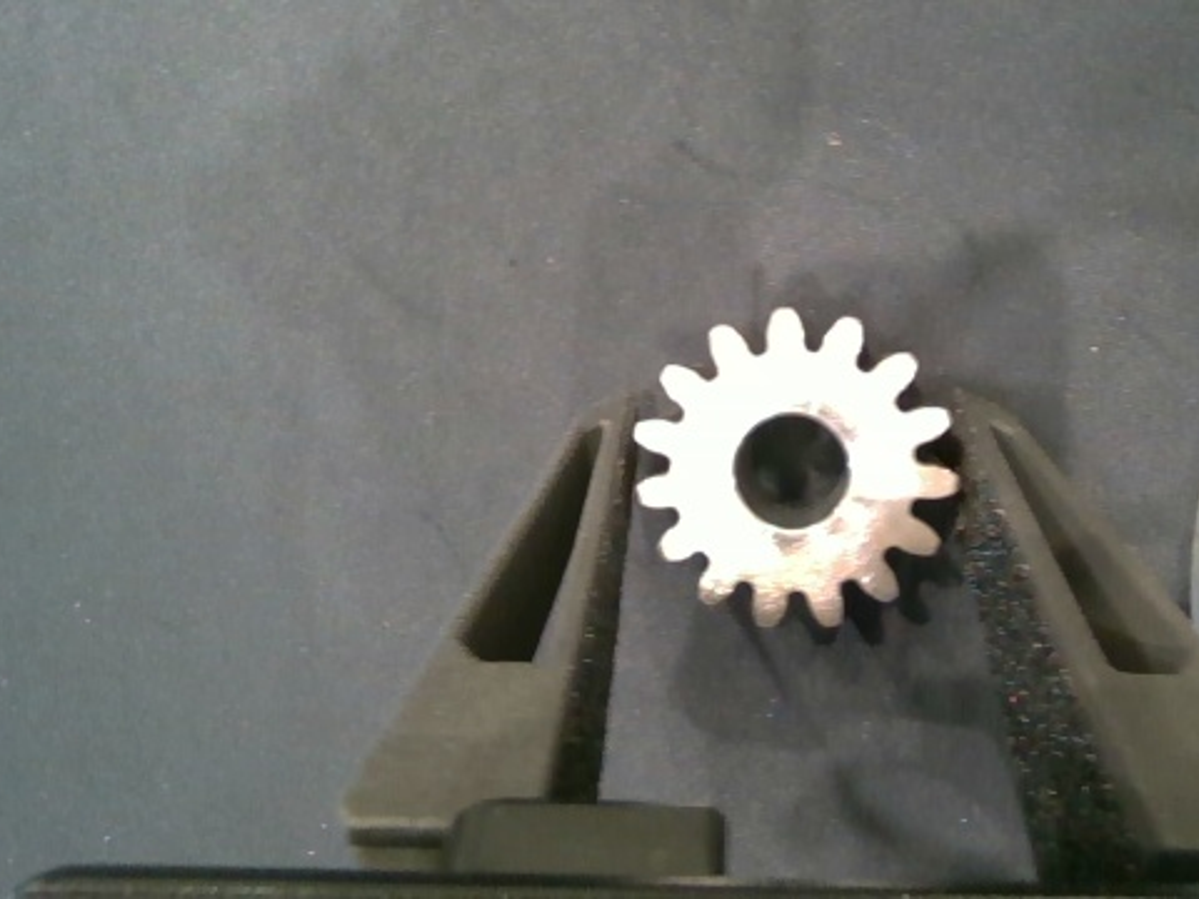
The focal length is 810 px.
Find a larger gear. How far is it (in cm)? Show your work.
Position in the image: (788, 395)
Endpoints: (796, 313), (796, 593)
Span in pixels = 593 − 313 = 280 px
Actual span ≈ 3.9 cm
Depth = focal length × actual span / span in pixels = 810 × 3.9 / 280 = 11.3 cm
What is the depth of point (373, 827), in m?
0.063
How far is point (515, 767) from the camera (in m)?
0.067
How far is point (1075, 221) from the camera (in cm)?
12.1
